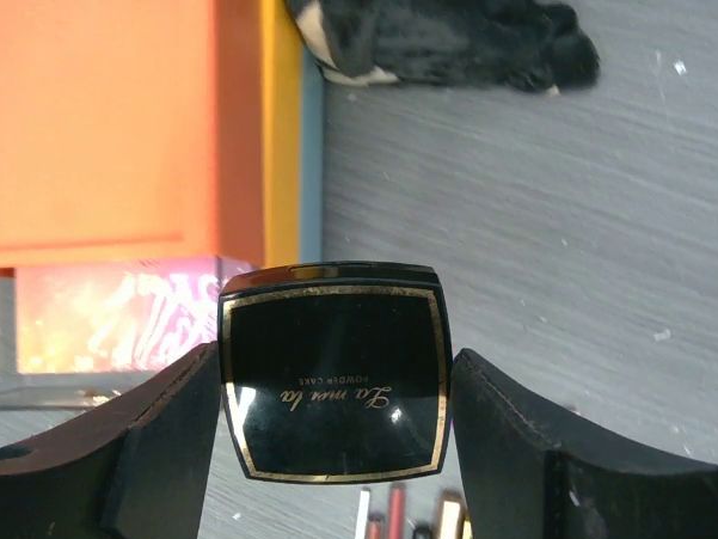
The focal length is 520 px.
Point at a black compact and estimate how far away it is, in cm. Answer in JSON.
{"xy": [331, 328], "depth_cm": 13.5}
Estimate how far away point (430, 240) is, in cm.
43.1
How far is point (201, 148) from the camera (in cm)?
23.2
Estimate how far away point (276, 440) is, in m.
0.14
